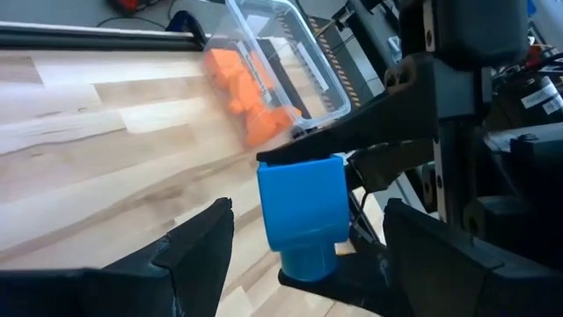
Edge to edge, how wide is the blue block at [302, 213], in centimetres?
Around 3.1 centimetres.

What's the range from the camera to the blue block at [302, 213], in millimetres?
Around 102 millimetres.

